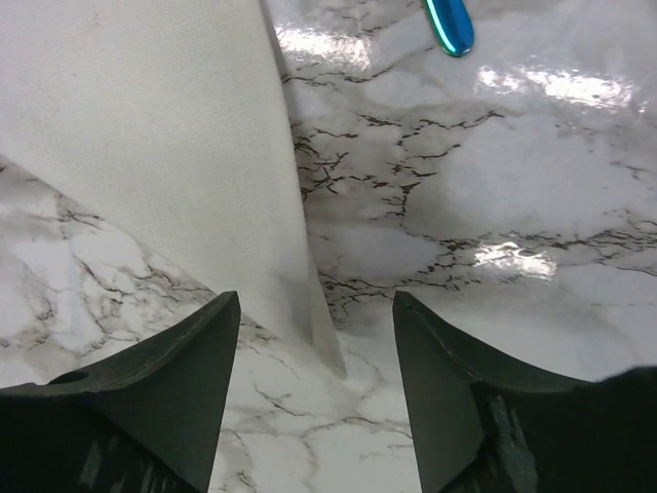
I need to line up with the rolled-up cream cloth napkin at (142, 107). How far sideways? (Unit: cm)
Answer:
With respect to the gripper tips, the lateral displacement of the rolled-up cream cloth napkin is 7.2 centimetres to the left.
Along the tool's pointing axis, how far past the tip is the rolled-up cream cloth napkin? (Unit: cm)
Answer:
Depth-wise, along the approach, the rolled-up cream cloth napkin lies in front of the fingers by 7.2 centimetres.
